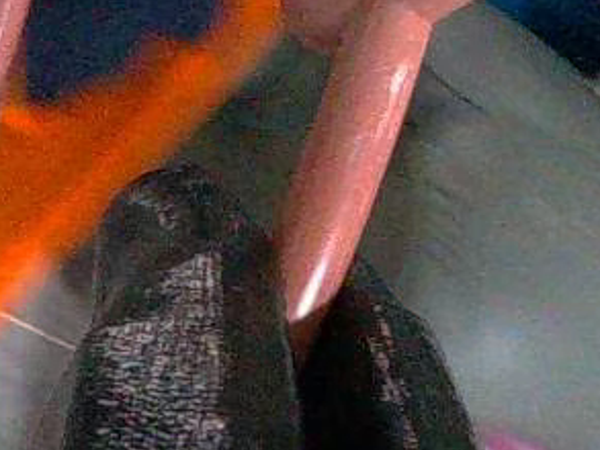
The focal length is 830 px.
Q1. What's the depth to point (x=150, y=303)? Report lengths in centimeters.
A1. The camera is 6.2 centimeters from point (x=150, y=303).

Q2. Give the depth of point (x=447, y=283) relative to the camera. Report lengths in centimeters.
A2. Roughly 56.1 centimeters from the viewpoint.

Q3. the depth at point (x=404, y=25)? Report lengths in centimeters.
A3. Maybe 7.4 centimeters.

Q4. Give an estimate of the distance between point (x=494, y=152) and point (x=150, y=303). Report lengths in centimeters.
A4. Roughly 58.1 centimeters.

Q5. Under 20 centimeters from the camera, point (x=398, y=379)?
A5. Yes

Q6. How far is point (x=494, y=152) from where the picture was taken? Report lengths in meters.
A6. Roughly 0.622 meters.

